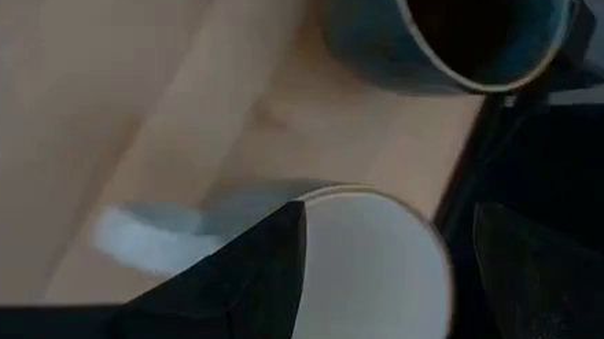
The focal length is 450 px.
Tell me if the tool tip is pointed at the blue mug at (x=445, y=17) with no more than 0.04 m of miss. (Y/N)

N.

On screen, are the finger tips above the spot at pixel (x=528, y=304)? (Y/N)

Y.

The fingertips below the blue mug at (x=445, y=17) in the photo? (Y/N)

Y.

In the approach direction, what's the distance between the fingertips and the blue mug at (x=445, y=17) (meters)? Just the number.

0.169

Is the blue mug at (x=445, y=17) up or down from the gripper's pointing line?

up

